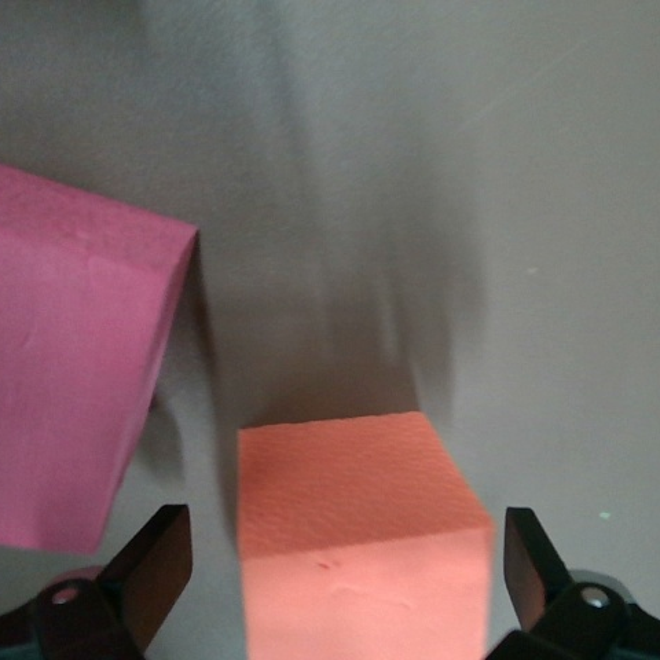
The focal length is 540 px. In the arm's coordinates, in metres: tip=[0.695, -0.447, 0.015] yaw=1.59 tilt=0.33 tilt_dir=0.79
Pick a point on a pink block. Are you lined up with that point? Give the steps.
Pink block: at (61, 278)
Where the gripper would land: (347, 537)
Gap right in the image ≈ -0.051 m
Gap up in the image ≈ 0.094 m
Image right, in the arm's axes = (cos(yaw), sin(yaw)) = (cos(1.59), sin(1.59)) = (-0.019, 1.000)
Image up, in the arm's axes = (-sin(yaw), cos(yaw)) = (-1.000, -0.019)
Move = gap right · image right + gap up · image up = -0.051 · (-0.019, 1.000) + 0.094 · (-1.000, -0.019) = (-0.093, -0.053) m
New position = tip + move = (0.695, -0.447) + (-0.093, -0.053) = (0.602, -0.500) m
Distance to move = √((-0.093)² + (-0.053)²) = 0.107 m
Lined up (within 0.02 m)? 0.107 ≥ 0.02, so no
